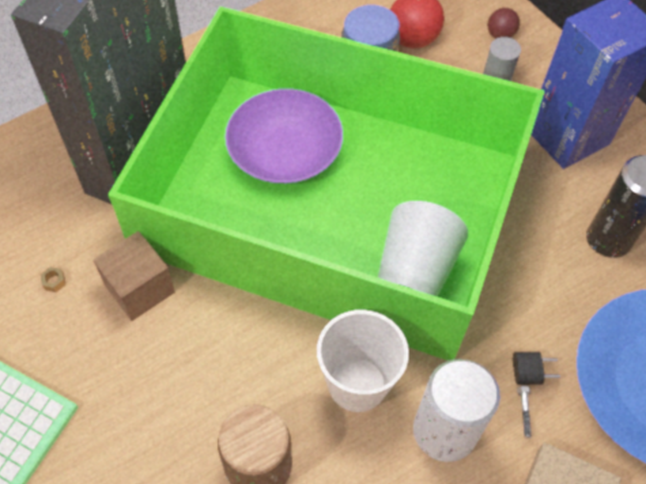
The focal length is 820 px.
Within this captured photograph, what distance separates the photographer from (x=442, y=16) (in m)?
1.107

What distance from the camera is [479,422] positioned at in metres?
0.750

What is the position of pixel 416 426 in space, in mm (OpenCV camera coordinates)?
(95, 188, 839)

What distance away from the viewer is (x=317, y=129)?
3.459 ft

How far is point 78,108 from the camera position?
33.26 inches

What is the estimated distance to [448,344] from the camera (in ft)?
2.874

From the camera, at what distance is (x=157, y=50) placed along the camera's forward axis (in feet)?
3.060

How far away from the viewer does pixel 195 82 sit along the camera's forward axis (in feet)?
3.267

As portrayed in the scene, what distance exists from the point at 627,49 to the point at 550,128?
15.7cm

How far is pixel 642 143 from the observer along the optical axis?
41.99 inches

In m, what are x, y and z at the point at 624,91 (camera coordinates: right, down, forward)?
(0.337, -0.168, 0.958)
